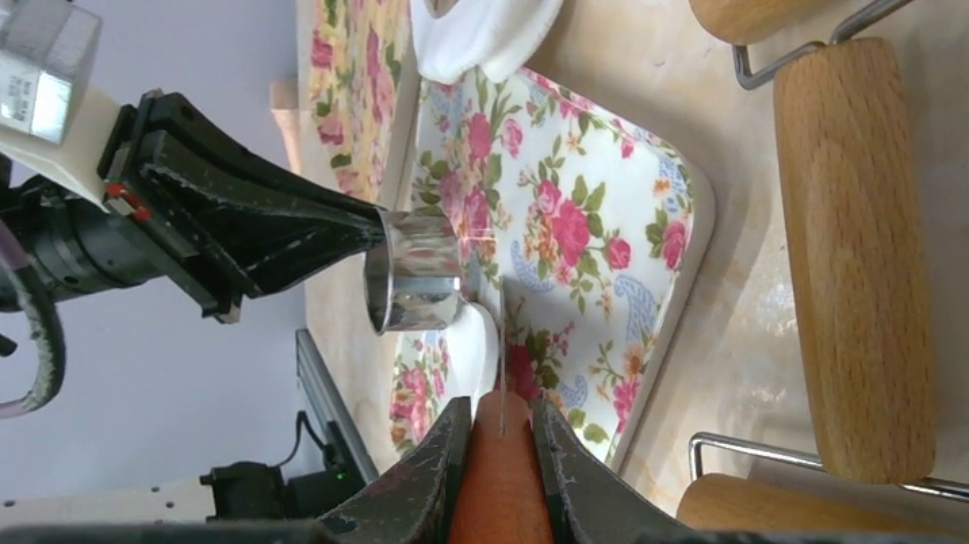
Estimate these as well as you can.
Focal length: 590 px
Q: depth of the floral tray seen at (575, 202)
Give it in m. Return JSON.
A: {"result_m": 0.236}
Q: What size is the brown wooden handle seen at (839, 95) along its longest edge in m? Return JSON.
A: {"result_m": 0.088}
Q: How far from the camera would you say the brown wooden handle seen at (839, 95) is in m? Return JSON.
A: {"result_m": 0.113}
